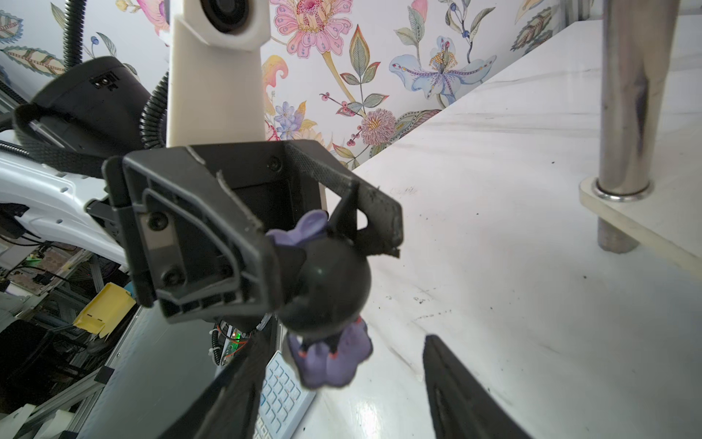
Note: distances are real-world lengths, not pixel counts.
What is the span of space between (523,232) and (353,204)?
0.860 ft

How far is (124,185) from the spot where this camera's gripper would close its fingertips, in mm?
107

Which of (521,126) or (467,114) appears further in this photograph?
(467,114)

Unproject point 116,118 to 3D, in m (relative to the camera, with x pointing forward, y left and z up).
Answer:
(0.152, 0.140, 0.052)

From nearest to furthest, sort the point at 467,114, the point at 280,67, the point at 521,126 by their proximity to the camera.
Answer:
the point at 521,126, the point at 467,114, the point at 280,67

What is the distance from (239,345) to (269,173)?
35.3cm

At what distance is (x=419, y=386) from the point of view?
0.23 m

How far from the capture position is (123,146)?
5.99 inches

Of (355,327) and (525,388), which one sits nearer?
(355,327)

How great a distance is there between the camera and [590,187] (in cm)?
19.8

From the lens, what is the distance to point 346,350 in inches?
3.37

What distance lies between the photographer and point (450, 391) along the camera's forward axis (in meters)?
0.07

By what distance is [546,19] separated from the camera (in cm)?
52.7

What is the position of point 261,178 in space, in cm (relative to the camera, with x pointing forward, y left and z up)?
(12.6, 4.1, 1.4)

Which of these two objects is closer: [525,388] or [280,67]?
[525,388]

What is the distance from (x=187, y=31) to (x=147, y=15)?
51.9 cm

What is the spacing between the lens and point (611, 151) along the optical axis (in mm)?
167

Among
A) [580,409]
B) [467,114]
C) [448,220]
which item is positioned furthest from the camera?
[467,114]

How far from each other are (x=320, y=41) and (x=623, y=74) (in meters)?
0.48

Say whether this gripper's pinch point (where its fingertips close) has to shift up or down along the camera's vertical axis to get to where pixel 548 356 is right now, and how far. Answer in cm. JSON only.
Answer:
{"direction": "down", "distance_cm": 6.1}

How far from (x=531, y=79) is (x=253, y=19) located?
20.51 inches

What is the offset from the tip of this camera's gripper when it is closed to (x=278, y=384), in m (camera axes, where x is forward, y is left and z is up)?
(0.194, 0.074, -0.145)

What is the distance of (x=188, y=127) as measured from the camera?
11.8 cm

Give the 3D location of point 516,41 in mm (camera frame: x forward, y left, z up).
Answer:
(543, -389, 343)

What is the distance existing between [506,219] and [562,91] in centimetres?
25.0

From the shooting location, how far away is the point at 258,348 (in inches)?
3.43

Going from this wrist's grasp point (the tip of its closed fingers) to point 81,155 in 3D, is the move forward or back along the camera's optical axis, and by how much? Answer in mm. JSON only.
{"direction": "forward", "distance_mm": 48}
